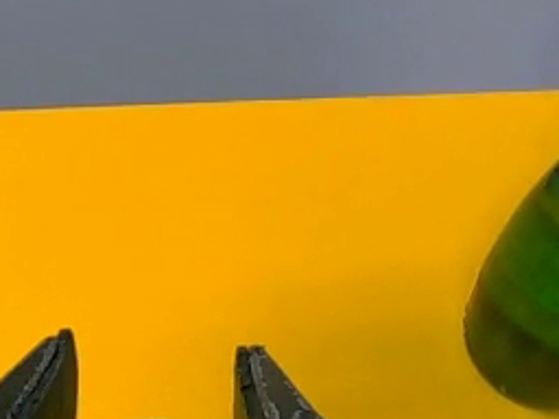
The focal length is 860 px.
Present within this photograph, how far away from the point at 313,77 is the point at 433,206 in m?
0.196

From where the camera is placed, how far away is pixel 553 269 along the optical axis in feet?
0.930

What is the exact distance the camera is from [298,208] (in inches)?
14.70

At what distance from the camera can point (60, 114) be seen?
1.262 ft

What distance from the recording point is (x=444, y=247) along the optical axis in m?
0.373

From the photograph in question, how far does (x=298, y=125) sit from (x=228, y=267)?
0.085m

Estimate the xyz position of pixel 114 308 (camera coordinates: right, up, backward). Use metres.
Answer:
(-0.065, -0.039, -0.332)

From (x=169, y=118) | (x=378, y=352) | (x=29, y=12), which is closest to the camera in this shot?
(x=378, y=352)

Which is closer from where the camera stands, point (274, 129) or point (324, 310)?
point (324, 310)

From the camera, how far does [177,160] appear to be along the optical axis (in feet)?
1.244

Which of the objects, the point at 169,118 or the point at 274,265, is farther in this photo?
the point at 169,118

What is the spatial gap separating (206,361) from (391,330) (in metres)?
0.076

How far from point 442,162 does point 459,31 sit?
6.95 inches

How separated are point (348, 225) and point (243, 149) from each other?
5.9cm

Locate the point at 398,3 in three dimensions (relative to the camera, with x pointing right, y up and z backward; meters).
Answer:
(0.069, 0.121, -0.521)

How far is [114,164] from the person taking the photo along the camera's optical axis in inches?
14.67

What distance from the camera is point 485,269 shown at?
325 millimetres

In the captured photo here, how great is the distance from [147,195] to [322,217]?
0.076 meters

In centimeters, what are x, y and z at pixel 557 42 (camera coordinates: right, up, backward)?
(17.6, 10.6, -57.1)

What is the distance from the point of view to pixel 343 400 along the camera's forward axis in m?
0.323

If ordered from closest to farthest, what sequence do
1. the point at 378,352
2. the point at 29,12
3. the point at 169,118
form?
the point at 378,352 → the point at 169,118 → the point at 29,12

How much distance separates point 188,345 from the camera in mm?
327

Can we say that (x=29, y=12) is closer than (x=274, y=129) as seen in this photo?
No
